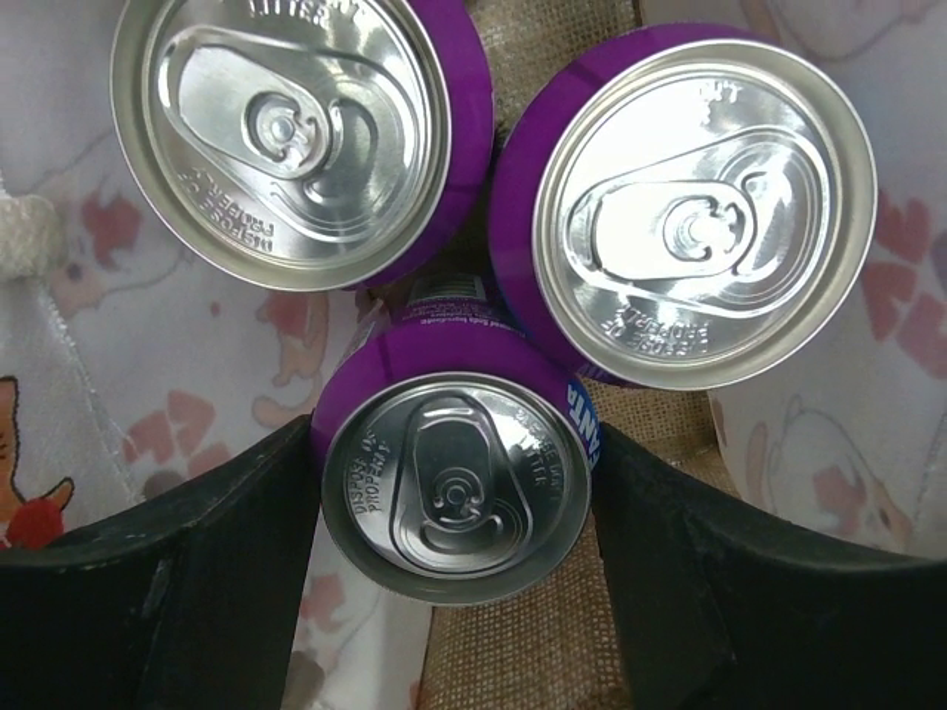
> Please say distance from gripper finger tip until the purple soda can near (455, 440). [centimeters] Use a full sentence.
The distance separating the purple soda can near (455, 440) from the fingertips is 5.2 centimeters.
